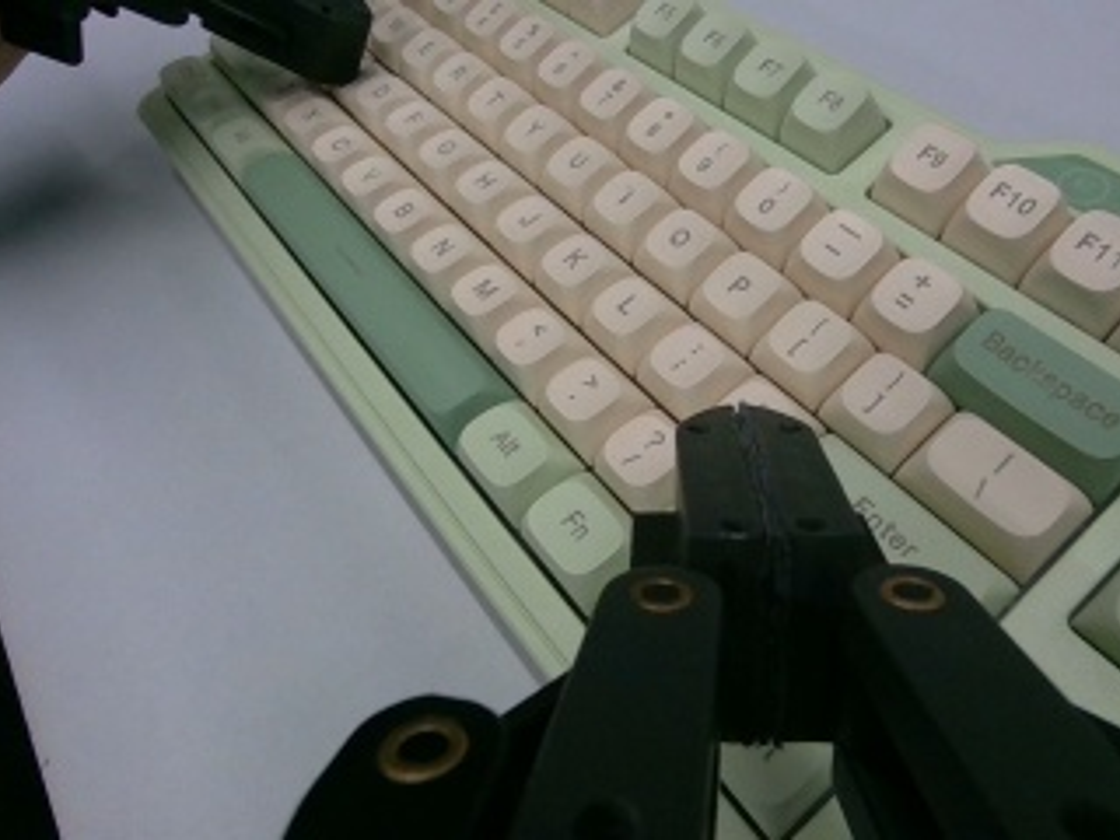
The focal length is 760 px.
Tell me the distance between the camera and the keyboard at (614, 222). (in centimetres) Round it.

17 centimetres.

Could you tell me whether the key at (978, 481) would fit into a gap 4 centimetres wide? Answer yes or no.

Yes.

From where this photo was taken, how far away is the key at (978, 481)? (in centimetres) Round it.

13 centimetres.

